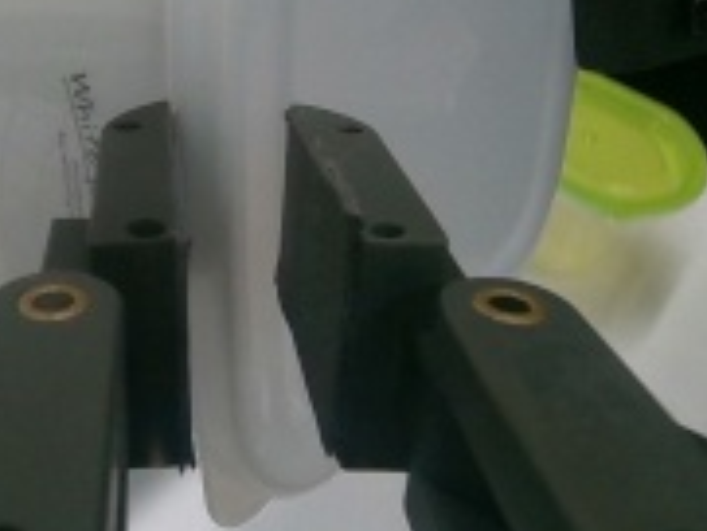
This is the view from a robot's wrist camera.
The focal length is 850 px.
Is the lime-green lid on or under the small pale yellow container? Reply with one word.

On

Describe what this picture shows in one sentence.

Two dark gripper fingers are positioned with a gap between them over a large whitish plastic tub, with a smaller green-lidded container to the right on a white surface.

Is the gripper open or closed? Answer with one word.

Open

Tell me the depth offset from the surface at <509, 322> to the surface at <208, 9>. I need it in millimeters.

31 mm

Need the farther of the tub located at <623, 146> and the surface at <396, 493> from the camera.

the tub located at <623, 146>

